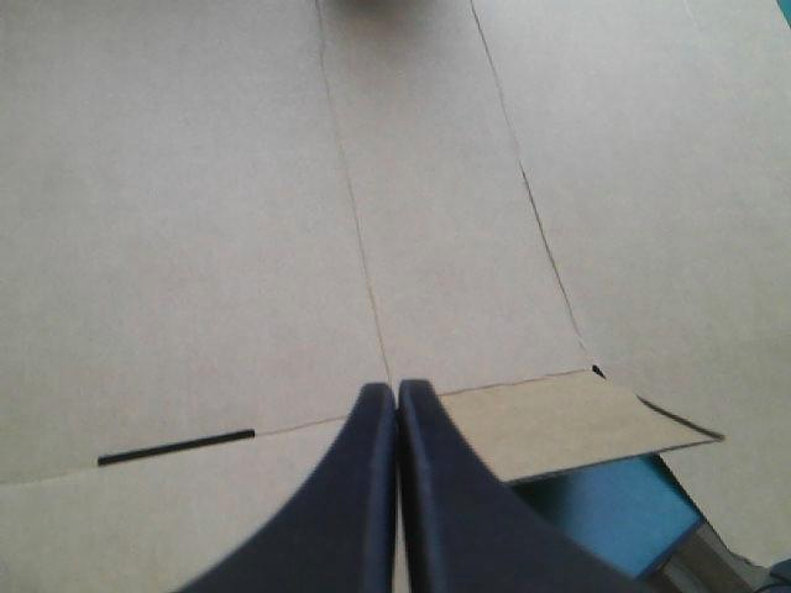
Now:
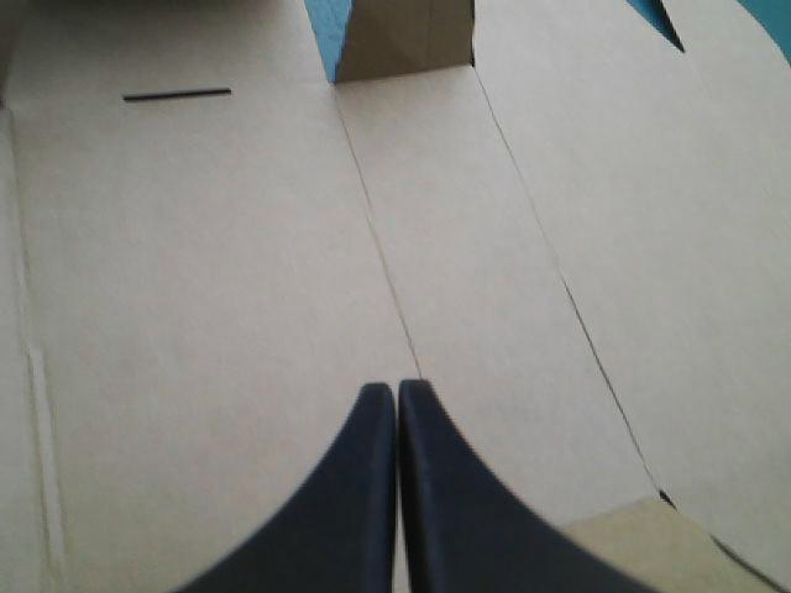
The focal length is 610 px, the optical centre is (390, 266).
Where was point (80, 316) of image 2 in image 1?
[21, 298]
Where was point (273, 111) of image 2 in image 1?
[201, 110]
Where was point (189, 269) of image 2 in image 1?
[130, 246]
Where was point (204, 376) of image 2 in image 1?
[153, 336]
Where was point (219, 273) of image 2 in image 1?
[160, 245]
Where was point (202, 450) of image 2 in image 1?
[156, 403]
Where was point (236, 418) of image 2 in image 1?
[190, 369]
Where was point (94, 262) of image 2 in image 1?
[32, 250]
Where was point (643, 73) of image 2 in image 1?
[544, 47]
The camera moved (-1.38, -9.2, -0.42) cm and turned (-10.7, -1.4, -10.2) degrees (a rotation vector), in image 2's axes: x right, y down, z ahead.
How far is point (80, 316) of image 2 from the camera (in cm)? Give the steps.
Match in image 1: (21, 298)
Lens distortion: small
Corrected for the turn = (21, 298) rotated by (10.7, 1.4, 10.2) degrees = (45, 119)
Parallax in y = 119 − 316 = -197 px
Pixels from centre = 119 − 266 = -147 px
Depth = (focal length × move down − pixels from centre × move ahead) ÷ parallax = (610 × (-9.2) − (-147) × (-0.42)) ÷ (-197) = (-5612 − 61.74) ÷ (-197) = -5673.74 ÷ (-197) = 28.8 cm
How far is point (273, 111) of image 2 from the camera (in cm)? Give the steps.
Match in image 1: (201, 110)
Lens distortion: small
Corrected for the turn = (201, 110) rotated by (10.7, 1.4, 10.2) degrees = (247, -50)
Parallax in y = -50 − 111 = -161 px
Pixels from centre = -50 − 266 = -316 px
Depth = (focal length × move down − pixels from centre × move ahead) ÷ parallax = (610 × (-9.2) − (-316) × (-0.42)) ÷ (-161) = (-5612 − 132.72) ÷ (-161) = -5744.72 ÷ (-161) = 35.7 cm
